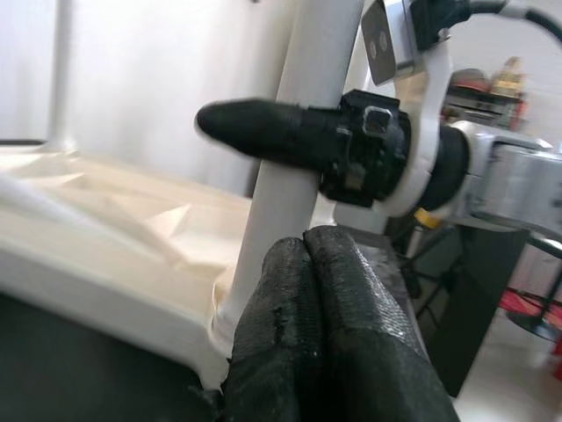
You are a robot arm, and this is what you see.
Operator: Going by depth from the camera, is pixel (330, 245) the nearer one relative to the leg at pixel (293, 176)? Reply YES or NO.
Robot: YES
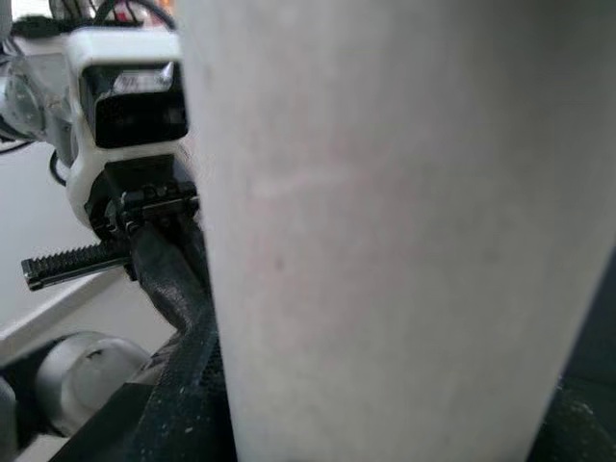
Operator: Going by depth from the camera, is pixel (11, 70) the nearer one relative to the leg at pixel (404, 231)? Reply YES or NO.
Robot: NO
